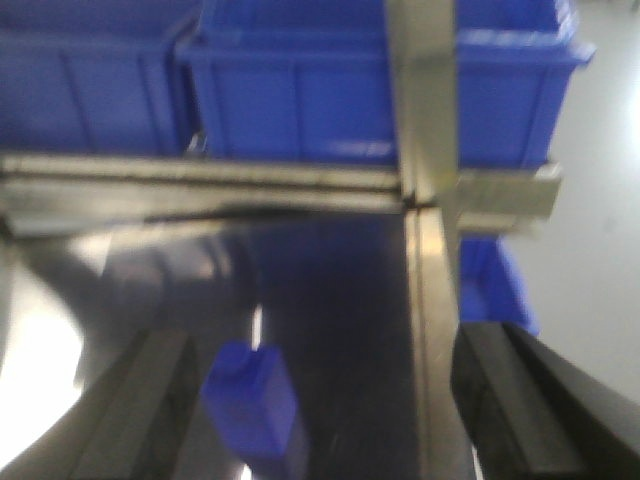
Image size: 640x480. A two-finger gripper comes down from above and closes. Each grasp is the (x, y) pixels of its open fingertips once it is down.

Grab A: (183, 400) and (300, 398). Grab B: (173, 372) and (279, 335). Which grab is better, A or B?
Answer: A

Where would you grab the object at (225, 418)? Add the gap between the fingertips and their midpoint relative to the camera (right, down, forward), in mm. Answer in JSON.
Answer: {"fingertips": [[188, 408], [300, 364]], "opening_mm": 79, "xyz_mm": [-52, 111, 339]}

